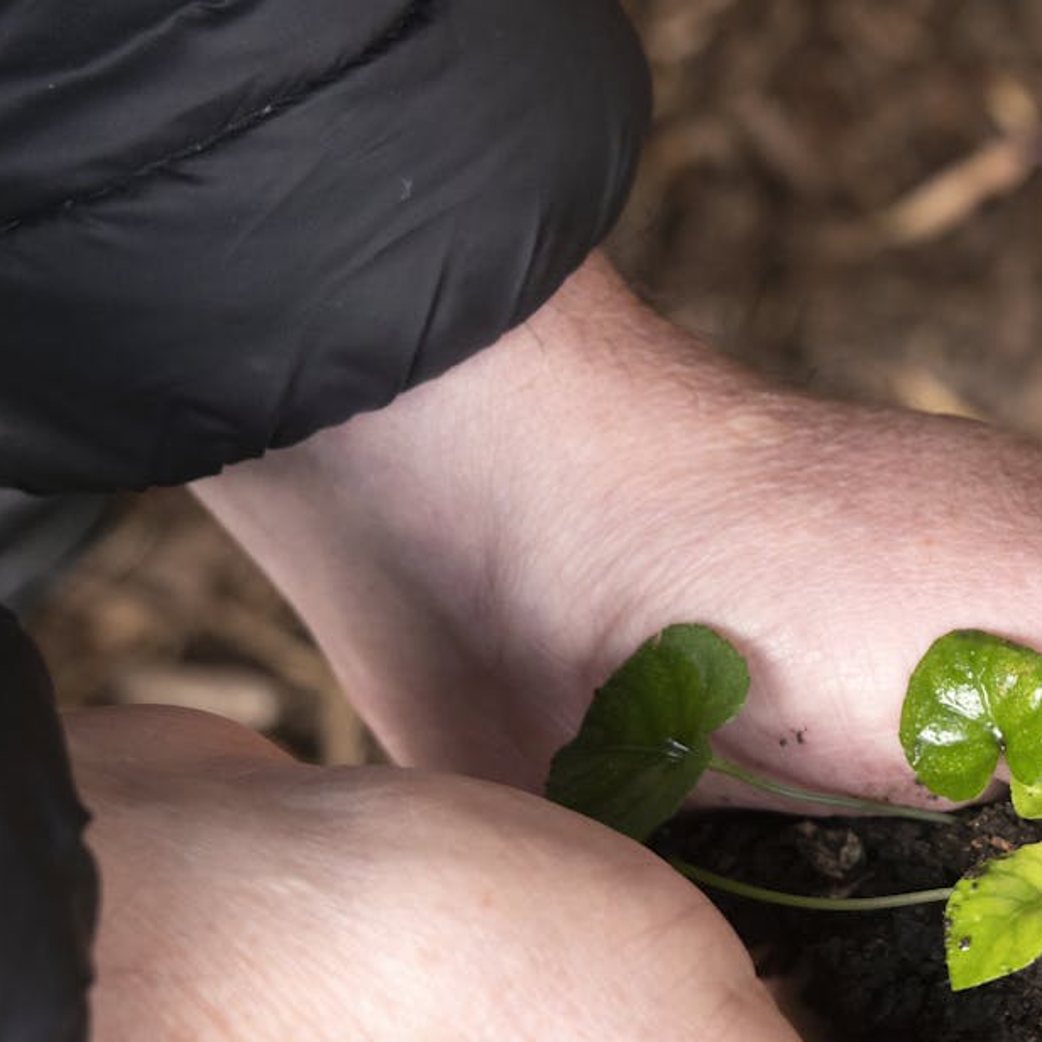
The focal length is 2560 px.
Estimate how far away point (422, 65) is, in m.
0.338
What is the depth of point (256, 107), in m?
0.330
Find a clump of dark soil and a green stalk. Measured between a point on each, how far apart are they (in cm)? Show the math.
Clump of dark soil: pixel (987, 1027), depth ~ 34.6 cm
Green stalk: pixel (804, 899), depth ~ 33.9 cm
Difference across the image ~ 3.0 cm
Depth difference = 34.6 - 33.9 = 0.7 cm
Straight-line distance = sqrt(difference across the image**2 + depth difference**2) = sqrt(3.0**2 + 0.7**2) = 3.1 cm
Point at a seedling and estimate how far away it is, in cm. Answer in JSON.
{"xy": [1031, 745], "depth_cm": 32.7}
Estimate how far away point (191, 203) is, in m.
0.331
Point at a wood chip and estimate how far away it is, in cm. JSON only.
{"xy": [958, 193], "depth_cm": 58.1}
